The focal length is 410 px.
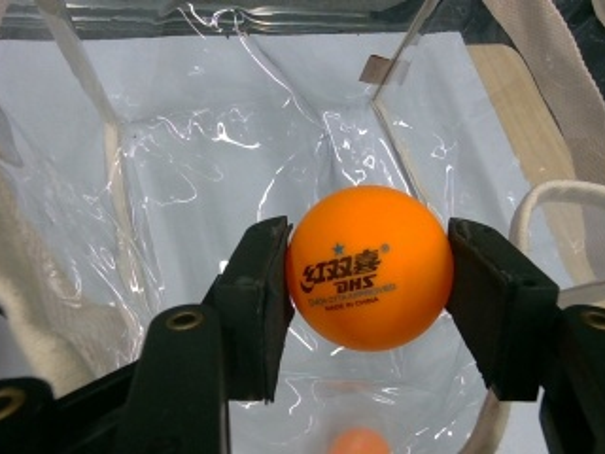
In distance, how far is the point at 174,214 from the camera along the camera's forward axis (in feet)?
0.963

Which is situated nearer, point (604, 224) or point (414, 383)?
point (604, 224)

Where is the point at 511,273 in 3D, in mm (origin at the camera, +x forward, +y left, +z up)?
(71, -38, -8)

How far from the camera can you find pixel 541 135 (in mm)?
400

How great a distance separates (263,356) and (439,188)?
306 millimetres

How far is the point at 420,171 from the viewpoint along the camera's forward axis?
348 millimetres

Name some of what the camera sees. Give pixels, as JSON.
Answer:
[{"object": "orange ping-pong ball", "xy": [369, 267]}, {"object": "blurred orange ball", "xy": [360, 443]}]

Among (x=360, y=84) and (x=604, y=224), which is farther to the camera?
(x=360, y=84)

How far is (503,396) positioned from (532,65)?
0.190 m

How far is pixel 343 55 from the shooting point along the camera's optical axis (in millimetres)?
373

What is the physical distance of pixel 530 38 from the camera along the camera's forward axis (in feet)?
0.647

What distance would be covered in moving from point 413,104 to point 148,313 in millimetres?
281

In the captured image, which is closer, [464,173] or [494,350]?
[494,350]

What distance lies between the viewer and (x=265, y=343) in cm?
7.4

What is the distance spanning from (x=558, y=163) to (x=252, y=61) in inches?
12.30

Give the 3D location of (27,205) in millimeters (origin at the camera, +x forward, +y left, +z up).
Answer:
(278, 177, 14)

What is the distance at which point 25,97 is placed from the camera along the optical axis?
0.303 meters

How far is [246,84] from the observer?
33.0 cm
